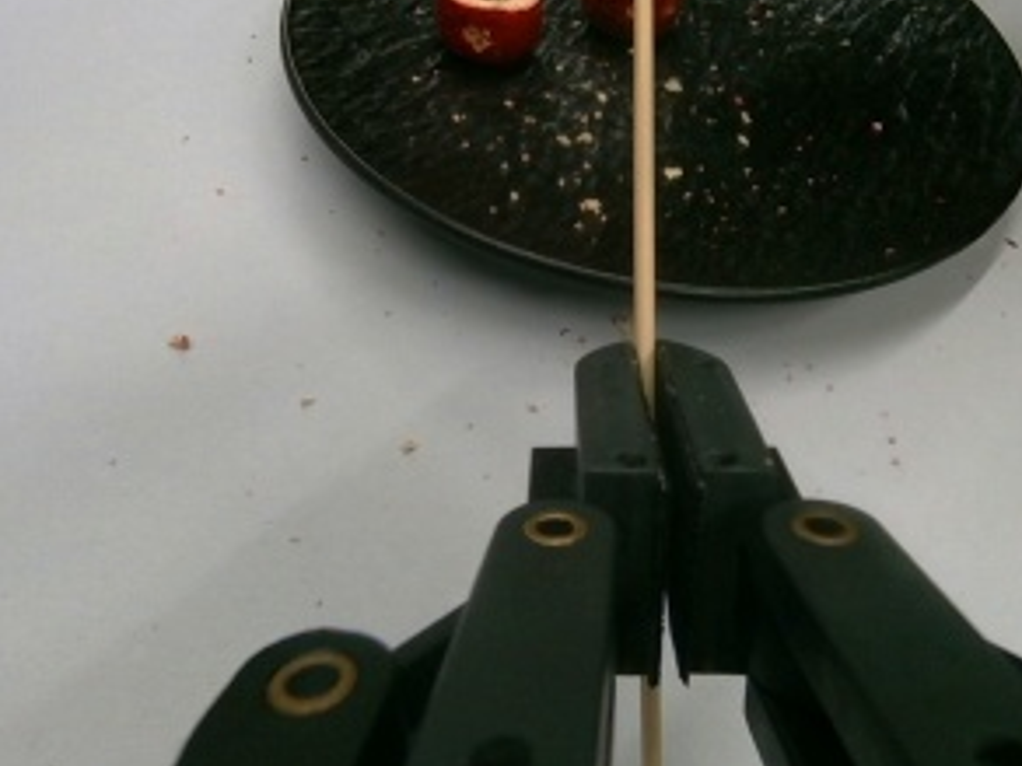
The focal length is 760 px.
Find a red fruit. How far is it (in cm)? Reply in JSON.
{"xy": [491, 19], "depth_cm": 20.2}
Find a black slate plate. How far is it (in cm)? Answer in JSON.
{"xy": [848, 117], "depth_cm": 21.7}
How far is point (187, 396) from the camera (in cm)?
15.6
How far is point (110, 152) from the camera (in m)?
0.195
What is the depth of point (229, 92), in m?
0.213
